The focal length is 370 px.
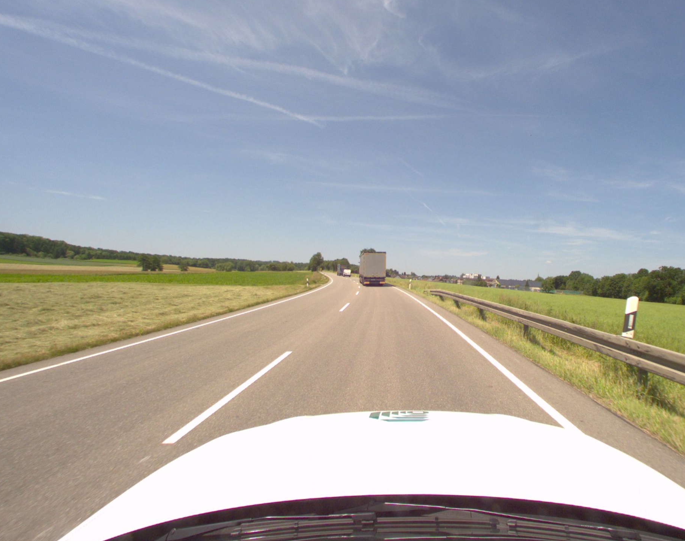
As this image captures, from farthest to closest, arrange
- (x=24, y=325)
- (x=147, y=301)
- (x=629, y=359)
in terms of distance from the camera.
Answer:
(x=147, y=301) > (x=24, y=325) > (x=629, y=359)

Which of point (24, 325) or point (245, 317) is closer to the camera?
point (245, 317)

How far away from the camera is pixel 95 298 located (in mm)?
30799

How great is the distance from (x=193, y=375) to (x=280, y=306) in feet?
39.0

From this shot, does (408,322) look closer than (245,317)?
Yes

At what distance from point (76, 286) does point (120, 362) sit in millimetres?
43410

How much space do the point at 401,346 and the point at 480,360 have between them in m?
1.92

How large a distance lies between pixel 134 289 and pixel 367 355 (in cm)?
4069

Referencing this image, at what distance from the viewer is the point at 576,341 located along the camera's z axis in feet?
17.9

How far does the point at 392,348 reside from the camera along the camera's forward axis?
742cm

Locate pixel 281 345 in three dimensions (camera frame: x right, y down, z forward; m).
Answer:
(-1.26, 1.62, 8.24)

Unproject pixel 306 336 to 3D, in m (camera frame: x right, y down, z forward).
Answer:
(-0.83, 1.62, 9.36)

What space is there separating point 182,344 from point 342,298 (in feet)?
47.7

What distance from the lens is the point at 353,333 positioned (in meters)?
9.59

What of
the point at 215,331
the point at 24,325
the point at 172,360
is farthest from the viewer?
the point at 24,325

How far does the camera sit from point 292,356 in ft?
23.4

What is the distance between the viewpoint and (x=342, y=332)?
9746 millimetres

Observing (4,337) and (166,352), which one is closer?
(166,352)

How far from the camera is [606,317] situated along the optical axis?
19.7 m

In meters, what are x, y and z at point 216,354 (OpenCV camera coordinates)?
(-2.36, 1.62, 7.53)

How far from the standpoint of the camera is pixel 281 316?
1405 cm

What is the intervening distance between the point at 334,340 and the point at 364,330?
5.45 ft

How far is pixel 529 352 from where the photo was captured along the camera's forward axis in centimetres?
634
